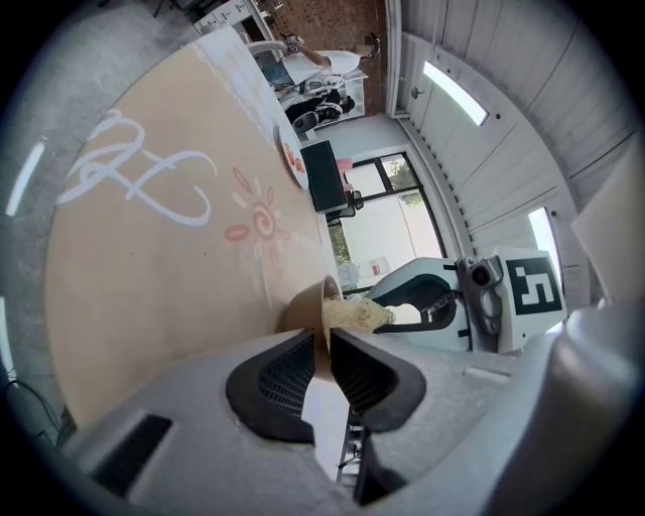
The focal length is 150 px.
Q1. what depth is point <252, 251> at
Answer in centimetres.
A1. 12 centimetres

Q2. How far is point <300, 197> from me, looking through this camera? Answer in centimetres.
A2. 32 centimetres

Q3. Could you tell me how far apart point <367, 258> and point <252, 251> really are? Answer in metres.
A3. 2.82 metres

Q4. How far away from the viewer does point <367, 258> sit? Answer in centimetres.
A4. 280 centimetres

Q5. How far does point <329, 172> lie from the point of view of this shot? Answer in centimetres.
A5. 41 centimetres

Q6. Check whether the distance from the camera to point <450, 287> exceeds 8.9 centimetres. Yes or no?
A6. yes

